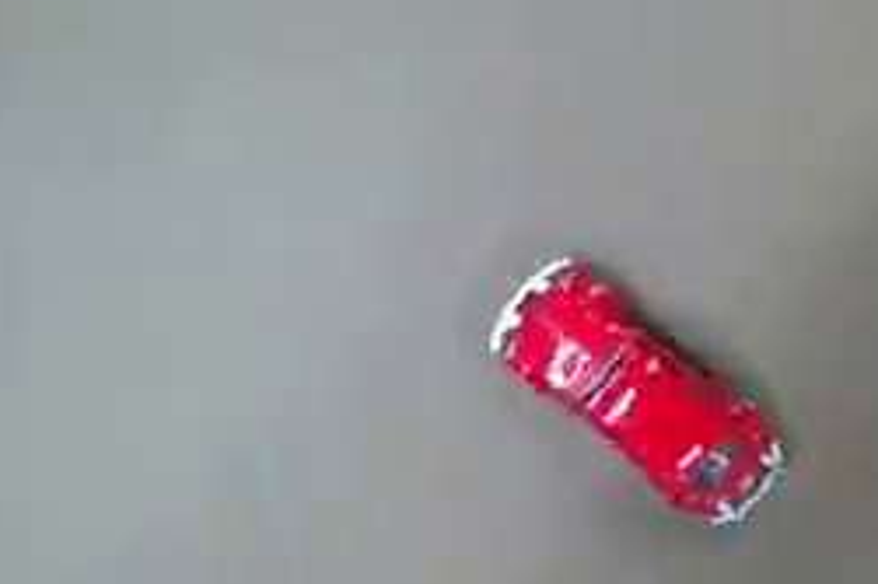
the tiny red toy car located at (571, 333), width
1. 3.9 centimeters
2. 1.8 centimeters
1.
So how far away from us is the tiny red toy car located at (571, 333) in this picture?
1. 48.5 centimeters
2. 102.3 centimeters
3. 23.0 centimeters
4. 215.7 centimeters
1.
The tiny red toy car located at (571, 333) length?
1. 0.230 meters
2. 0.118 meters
2.
